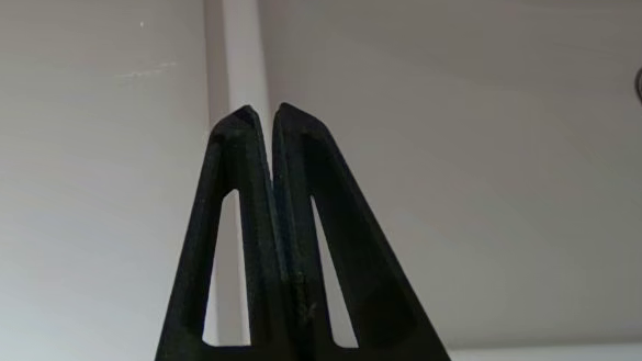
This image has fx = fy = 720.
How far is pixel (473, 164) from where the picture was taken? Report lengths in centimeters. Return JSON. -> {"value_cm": 42.4}
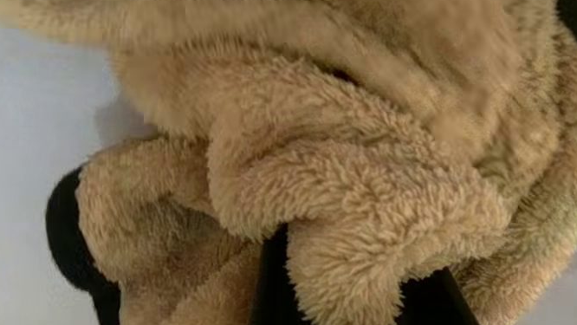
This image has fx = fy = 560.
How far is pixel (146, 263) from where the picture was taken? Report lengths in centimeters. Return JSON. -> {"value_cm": 13.4}
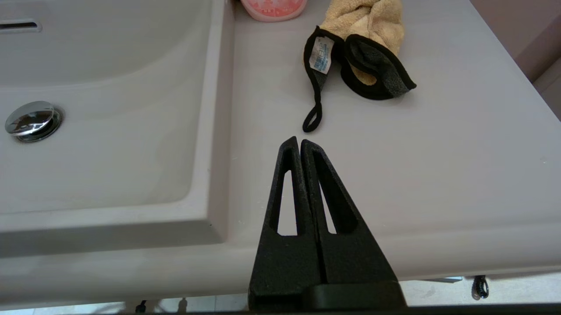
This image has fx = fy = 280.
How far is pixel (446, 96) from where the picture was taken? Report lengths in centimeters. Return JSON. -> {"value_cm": 34.2}
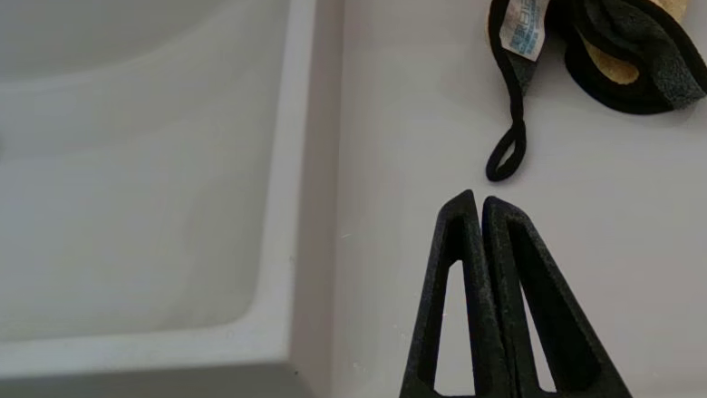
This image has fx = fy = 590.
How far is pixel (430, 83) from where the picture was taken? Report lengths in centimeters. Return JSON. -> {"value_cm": 36.3}
